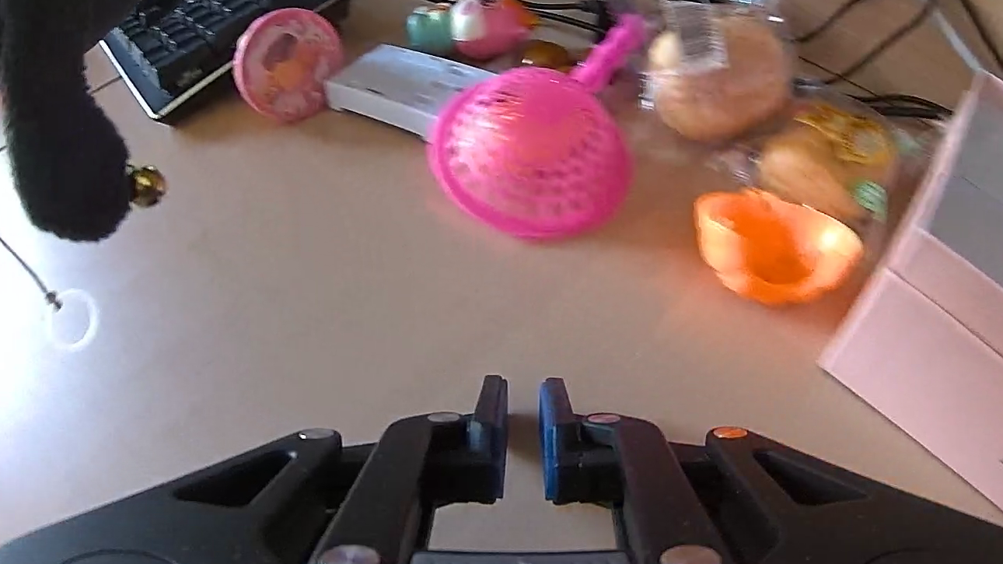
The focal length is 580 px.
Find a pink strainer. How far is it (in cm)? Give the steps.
Pixel: (527, 152)
Opposite edges: (524, 68), (597, 224)
Size in pixels = √((597 - 524)² + (224 - 68)²) = 172 px
Physical size ≈ 6.9 cm
Distance = focal length · physical size / size in pixels = 580 · 6.9 / 172 = 23.3 cm
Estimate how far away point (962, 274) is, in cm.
12.7
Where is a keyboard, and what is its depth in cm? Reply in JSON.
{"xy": [172, 50], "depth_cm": 27.5}
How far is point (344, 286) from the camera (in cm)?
20.4
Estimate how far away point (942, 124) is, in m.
0.29
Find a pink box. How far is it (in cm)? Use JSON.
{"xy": [989, 334], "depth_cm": 12.5}
